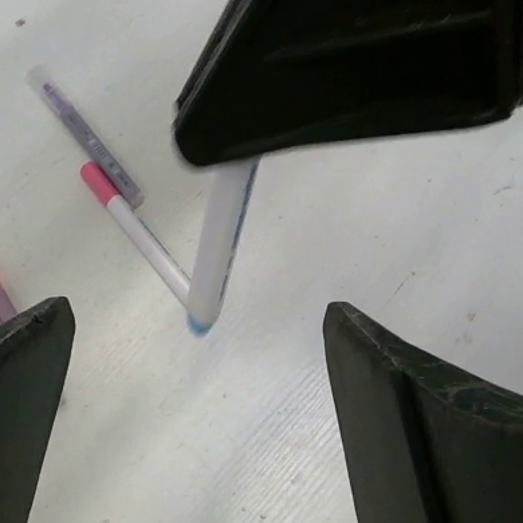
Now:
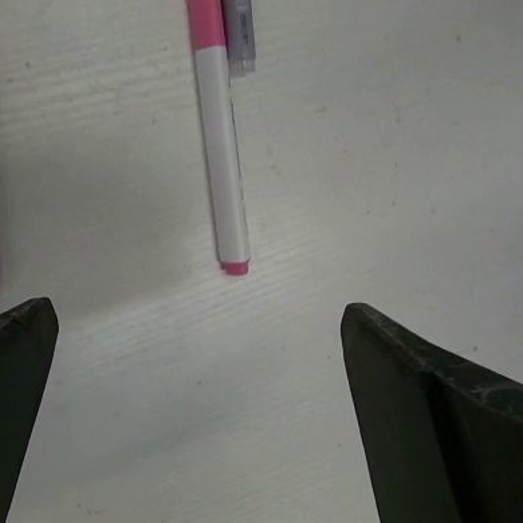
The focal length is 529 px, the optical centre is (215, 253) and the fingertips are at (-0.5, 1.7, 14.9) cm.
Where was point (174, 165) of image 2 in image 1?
[129, 270]
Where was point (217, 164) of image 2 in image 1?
[152, 255]
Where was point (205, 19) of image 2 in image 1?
[101, 187]
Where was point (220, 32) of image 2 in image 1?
[112, 189]
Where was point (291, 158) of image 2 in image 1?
[196, 228]
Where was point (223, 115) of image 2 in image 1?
[139, 228]
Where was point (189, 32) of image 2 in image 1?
[97, 198]
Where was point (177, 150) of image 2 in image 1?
[127, 262]
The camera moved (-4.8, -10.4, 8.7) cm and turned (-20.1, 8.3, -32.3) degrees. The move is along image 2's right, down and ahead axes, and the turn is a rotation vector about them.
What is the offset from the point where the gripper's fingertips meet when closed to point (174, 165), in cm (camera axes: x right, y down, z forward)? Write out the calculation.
In image 1: (129, 270)
Lens distortion: small
Corrected for the turn = (129, 270) rotated by (20.1, -8.3, 32.3) degrees = (102, 7)
Disparity in y = 7 - 165 = -158 px
Pixels from centre = 7 - 253 = -246 px
Depth = (focal length * move down - pixels from centre * move ahead) / disparity = (529 * (-10.4) - (-246) * 8.7) / (-158) = (-5501.6 - (-2140.2)) / (-158) = -3361.4 / (-158) = 21.3 cm
Right of the camera = (x - centre x) * depth / focal length = (174 - 215) * 21.3 / 529 = -1.7 cm
Down from the camera = (y - centre y) * depth / focal length = (165 - 253) * 21.3 / 529 = -3.5 cm
From the fingertips = (right, down, depth) - fingertips = (-1.7, -3.5, 21.3) - (-0.5, 1.7, 14.9) = (-1.2, -5.2, 6.4) cm
Between the fingers? no
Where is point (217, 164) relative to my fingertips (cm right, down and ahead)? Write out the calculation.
In image 1: (152, 255)
Lens distortion: small
Corrected for the turn = (152, 255) rotated by (20.1, -8.3, 32.3) degrees = (133, 7)
Disparity in y = 7 - 164 = -157 px
Pixels from centre = 7 - 253 = -246 px
Depth = (focal length * move down - pixels from centre * move ahead) / disparity = (529 * (-10.4) - (-246) * 8.7) / (-157) = (-5501.6 - (-2140.2)) / (-157) = -3361.4 / (-157) = 21.4 cm
Right of the camera = (x - centre x) * depth / focal length = (217 - 215) * 21.4 / 529 = 0.1 cm
Down from the camera = (y - centre y) * depth / focal length = (164 - 253) * 21.4 / 529 = -3.6 cm
From the fingertips = (right, down, depth) - fingertips = (0.1, -3.6, 21.4) - (-0.5, 1.7, 14.9) = (0.6, -5.3, 6.5) cm
Between the fingers? no
